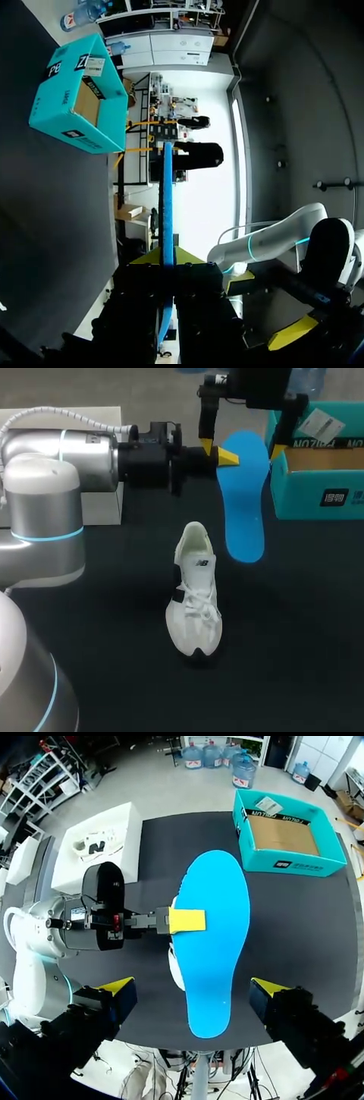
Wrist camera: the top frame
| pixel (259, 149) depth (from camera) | 119.2 in |
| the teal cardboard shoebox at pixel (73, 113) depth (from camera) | 10.0 in |
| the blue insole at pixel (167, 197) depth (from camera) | 4.2 in |
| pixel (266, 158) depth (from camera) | 118.7 in |
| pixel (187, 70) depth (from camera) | 107.4 in |
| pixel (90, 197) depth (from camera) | 24.2 in |
